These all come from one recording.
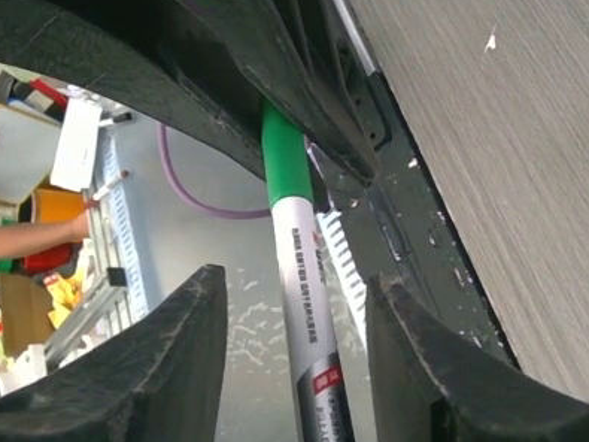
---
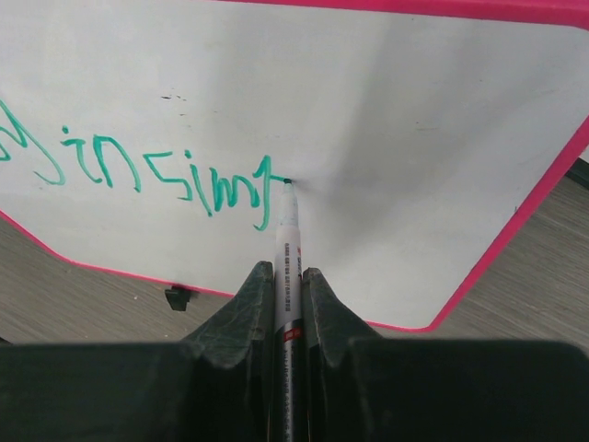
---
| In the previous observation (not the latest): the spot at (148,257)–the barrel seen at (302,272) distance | 77.3 centimetres |
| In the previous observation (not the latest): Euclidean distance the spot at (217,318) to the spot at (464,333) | 40.7 centimetres |
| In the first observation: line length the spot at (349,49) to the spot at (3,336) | 264.8 centimetres |
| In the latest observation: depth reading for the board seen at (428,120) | 14.1 centimetres |
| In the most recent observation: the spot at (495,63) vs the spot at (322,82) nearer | The spot at (495,63) |
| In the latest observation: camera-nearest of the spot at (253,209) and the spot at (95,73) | The spot at (95,73) |
